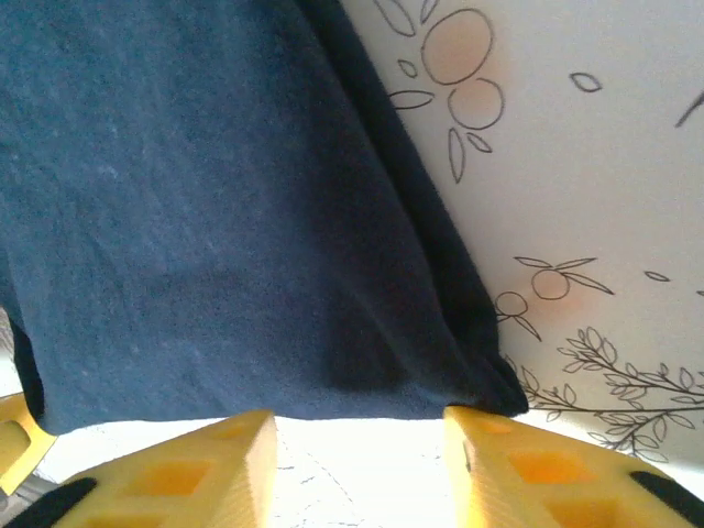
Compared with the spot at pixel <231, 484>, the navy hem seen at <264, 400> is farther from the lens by 2.5 inches.
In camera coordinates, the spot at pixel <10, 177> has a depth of 5.9 inches.
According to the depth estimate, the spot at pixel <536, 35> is 2.6 inches from the camera.
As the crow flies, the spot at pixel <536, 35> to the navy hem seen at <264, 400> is 4.4 inches.
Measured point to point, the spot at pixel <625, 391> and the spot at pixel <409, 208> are 2.2 inches apart.
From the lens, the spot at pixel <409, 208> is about 3.5 inches away.
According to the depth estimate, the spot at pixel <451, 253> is 3.5 inches from the camera.
